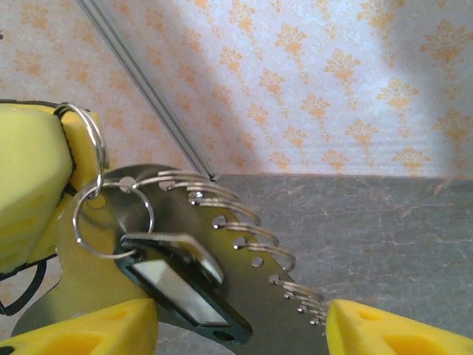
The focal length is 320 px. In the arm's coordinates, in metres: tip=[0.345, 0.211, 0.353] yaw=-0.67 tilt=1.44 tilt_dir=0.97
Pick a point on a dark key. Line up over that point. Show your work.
Dark key: at (180, 285)
Where the gripper would land: (243, 313)
Error right in the image ~ -0.006 m
Error up in the image ~ -0.006 m (measured parallel to the ground, though from here the point appears above the landing spot)
Image right, in the arm's axes = (cos(yaw), sin(yaw)) = (cos(-0.67), sin(-0.67)) = (0.784, -0.621)
Image up, in the arm's axes = (-sin(yaw), cos(yaw)) = (0.621, 0.784)
Move = error right * image right + error up * image up = -0.006 * (0.784, -0.621) + (-0.006) * (0.621, 0.784) = (-0.008, -0.001) m
Target = tip + move = (0.345, 0.211) + (-0.008, -0.001) = (0.337, 0.210) m
Length of the move = sqrt((-0.008)**2 + (-0.001)**2) = 0.008 m
Lined up before moving (within 0.02 m)? 0.008 < 0.02, so yes
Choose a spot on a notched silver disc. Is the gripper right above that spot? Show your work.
Notched silver disc: at (180, 208)
Where the gripper would land: (243, 313)
Error right in the image ~ 0.000 m
Error up in the image ~ 0.008 m
Image right, in the arm's axes = (cos(yaw), sin(yaw)) = (cos(-0.67), sin(-0.67)) = (0.784, -0.621)
Image up, in the arm's axes = (-sin(yaw), cos(yaw)) = (0.621, 0.784)
Move = error right * image right + error up * image up = 0.000 * (0.784, -0.621) + 0.008 * (0.621, 0.784) = (0.005, 0.006) m
Target = tip + move = (0.345, 0.211) + (0.005, 0.006) = (0.350, 0.217) m
Length of the move = sqrt(0.005**2 + 0.006**2) = 0.008 m
Lined up (within 0.02 m)? 0.008 < 0.02, so yes
